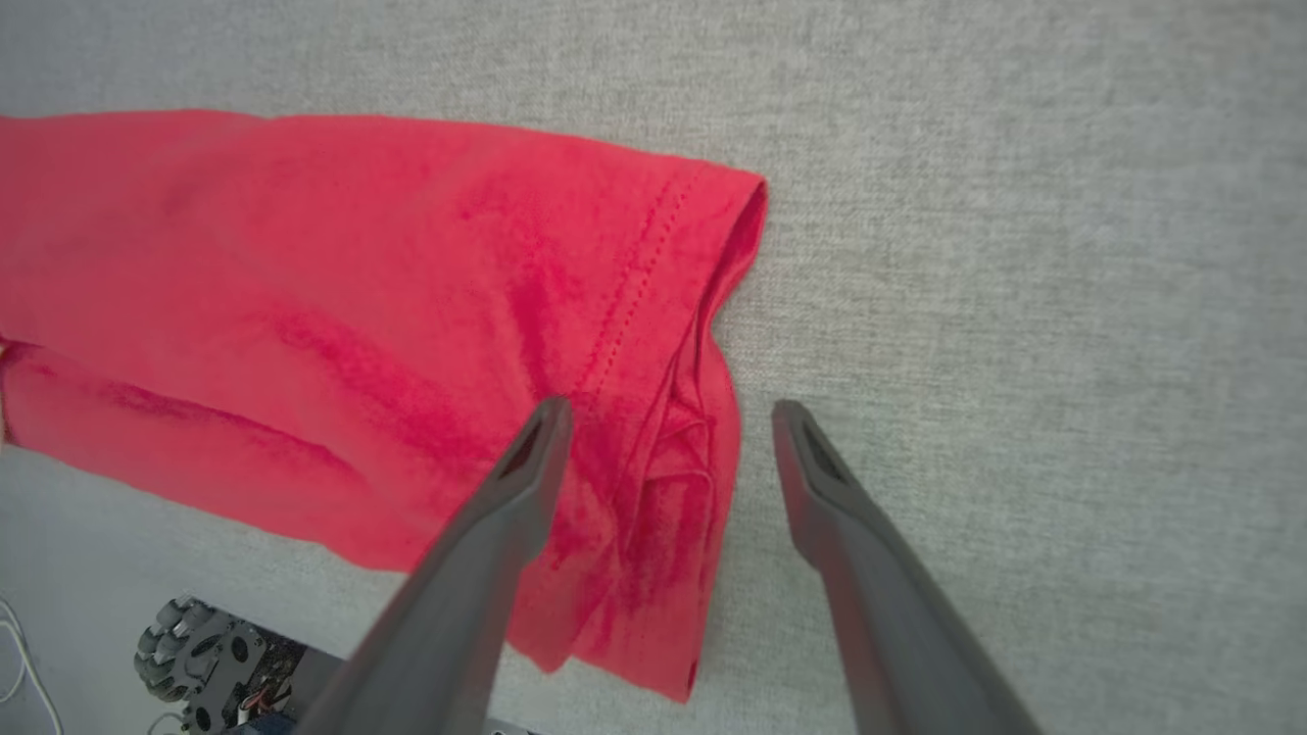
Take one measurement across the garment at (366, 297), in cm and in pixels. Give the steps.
Real size ≈ 12.9 cm
Opposite edges: (321, 542), (400, 120)
Size in pixels = √((400 − 321)² + (542 − 120)²) = 429 px
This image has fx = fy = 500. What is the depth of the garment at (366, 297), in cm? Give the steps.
Depth = focal length × real size / size in pixels = 500 × 12.9 / 429 = 15.0 cm
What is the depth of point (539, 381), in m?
0.123
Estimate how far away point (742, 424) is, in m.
0.119
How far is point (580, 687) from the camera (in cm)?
14.4
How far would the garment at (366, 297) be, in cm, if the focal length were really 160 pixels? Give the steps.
Depth = focal length × real size / size in pixels = 160 × 12.9 / 429 = 4.8 cm
